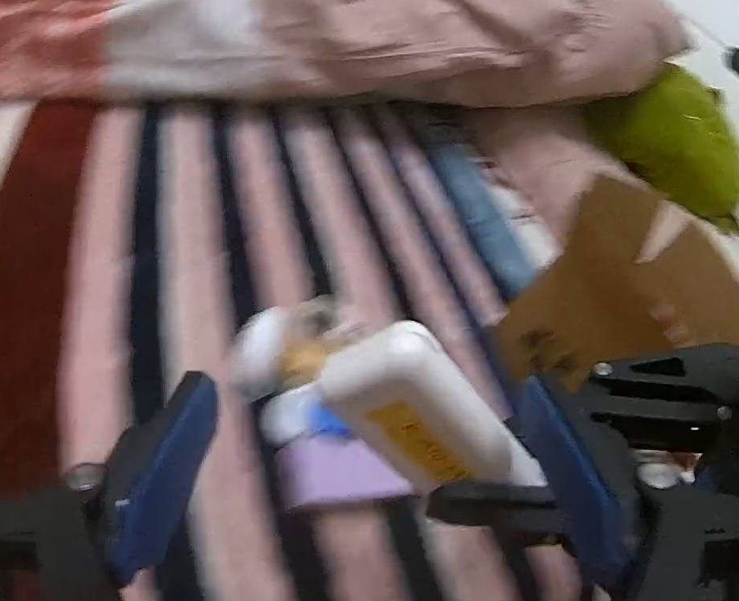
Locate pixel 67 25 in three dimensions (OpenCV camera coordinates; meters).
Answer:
(-0.269, -0.232, 0.320)

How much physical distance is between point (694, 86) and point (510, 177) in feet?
1.371

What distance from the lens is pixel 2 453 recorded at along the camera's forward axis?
0.186m

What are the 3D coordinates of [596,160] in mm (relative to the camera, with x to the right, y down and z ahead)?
(350, -208, 673)

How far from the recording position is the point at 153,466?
0.085m

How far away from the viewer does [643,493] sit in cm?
7.3

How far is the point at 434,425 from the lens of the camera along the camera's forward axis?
0.133m

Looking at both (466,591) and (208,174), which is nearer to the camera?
(466,591)

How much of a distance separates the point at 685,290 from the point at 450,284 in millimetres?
226

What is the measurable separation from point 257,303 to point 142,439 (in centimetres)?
24.8

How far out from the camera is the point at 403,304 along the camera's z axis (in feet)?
1.330

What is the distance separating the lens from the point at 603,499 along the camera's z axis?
0.245 ft

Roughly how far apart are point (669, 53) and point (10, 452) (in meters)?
0.930

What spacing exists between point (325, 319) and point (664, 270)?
1.038 feet

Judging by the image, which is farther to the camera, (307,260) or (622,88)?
(622,88)

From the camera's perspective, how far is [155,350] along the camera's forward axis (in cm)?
27.3

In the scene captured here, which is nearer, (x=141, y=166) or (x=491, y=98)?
(x=141, y=166)

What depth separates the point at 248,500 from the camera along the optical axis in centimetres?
24.5

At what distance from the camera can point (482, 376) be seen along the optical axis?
0.393 metres

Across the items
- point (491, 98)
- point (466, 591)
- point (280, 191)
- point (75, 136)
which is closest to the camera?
point (466, 591)

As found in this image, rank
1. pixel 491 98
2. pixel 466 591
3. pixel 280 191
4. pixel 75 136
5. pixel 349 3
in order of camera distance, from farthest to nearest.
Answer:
pixel 491 98
pixel 349 3
pixel 280 191
pixel 75 136
pixel 466 591

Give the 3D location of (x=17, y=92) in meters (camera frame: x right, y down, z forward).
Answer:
(-0.315, -0.174, 0.322)

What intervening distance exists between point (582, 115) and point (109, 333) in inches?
32.29
